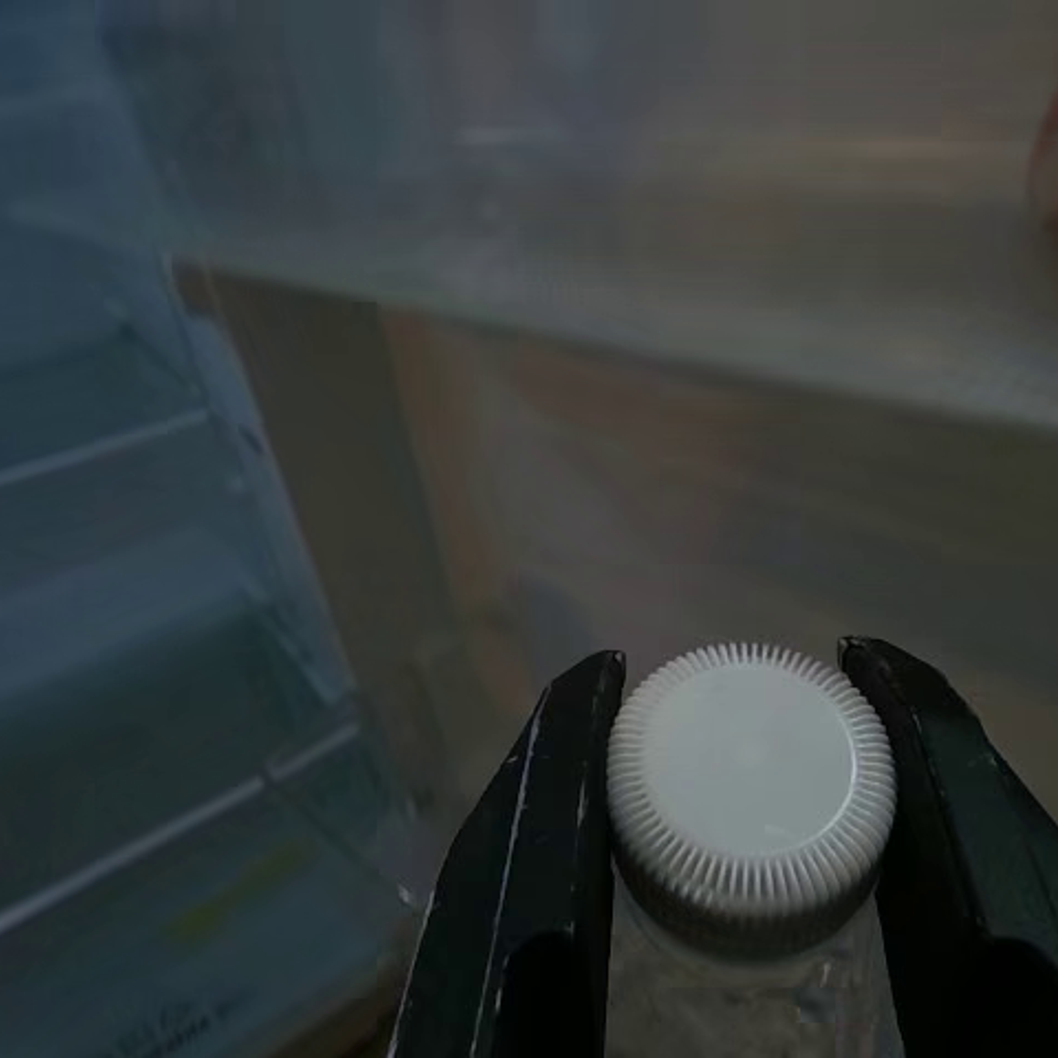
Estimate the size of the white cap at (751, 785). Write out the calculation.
Physical size: about 2.7 cm
Endpoints: (751, 646), (751, 955)
Size in pixels = 955 - 646 = 309 px
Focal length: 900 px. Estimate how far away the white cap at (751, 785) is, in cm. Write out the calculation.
Distance = focal length * physical size / size in pixels = 900 * 2.7 / 309 = 7.9 cm
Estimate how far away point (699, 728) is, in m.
0.081
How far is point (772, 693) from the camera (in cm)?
8.3
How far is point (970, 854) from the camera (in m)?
0.070
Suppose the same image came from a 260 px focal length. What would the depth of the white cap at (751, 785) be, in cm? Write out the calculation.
Distance = focal length * physical size / size in pixels = 260 * 2.7 / 309 = 2.3 cm
